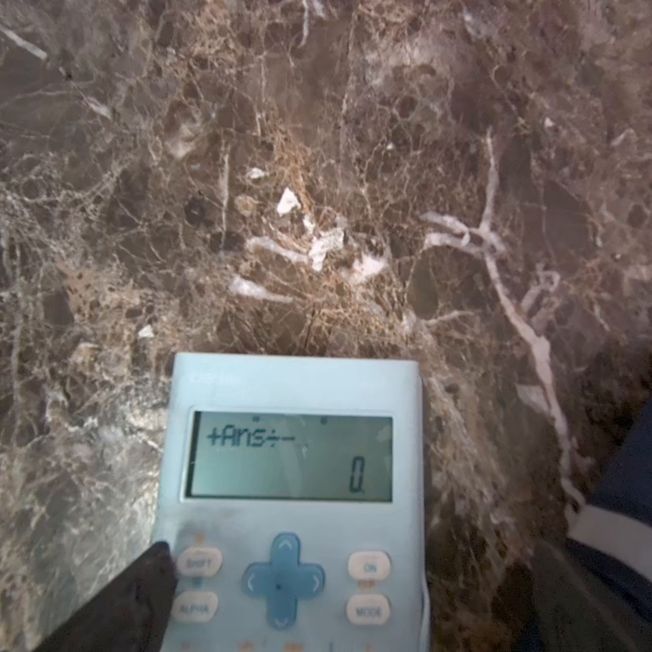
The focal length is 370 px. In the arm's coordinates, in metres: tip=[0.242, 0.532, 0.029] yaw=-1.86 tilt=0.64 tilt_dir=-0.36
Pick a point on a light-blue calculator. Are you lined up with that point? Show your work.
Light-blue calculator: at (292, 496)
Going straight down, the gripper lands at: (346, 522)
Error right in the picture: about -0.016 m
Error up in the picture: about 0.007 m
Picture right, in the arm's axes = (cos(yaw), sin(yaw)) = (cos(-1.86), sin(-1.86)) = (-0.285, -0.958)
Picture up, in the arm's axes = (-sin(yaw), cos(yaw)) = (0.958, -0.285)
Move = error right * picture right + error up * picture up = -0.016 * (-0.285, -0.958) + 0.007 * (0.958, -0.285) = (0.011, 0.013) m
Goal = tip + move = (0.242, 0.532) + (0.011, 0.013) = (0.253, 0.545) m
Length of the move = sqrt(0.011^2 + 0.013^2) = 0.017 m
Lined up (within 0.02 m)? 0.017 < 0.02, so yes
